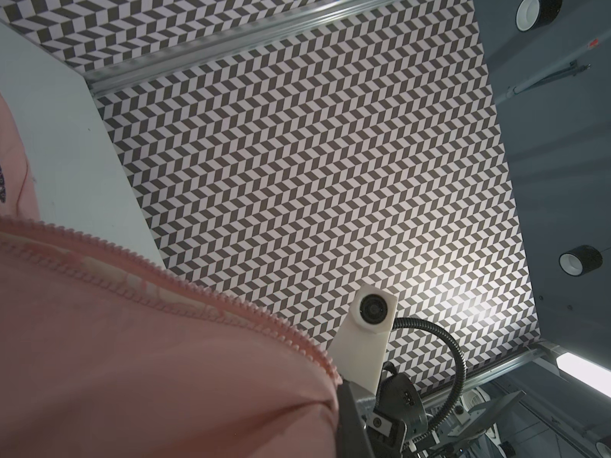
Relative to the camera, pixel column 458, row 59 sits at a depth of 65cm.
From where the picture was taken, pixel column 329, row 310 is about 66cm away.
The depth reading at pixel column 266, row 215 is 66cm.
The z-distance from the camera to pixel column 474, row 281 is 66cm.
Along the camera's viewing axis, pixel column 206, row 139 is 65cm out.
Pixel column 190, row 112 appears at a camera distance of 65cm.
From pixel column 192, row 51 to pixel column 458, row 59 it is 64cm.
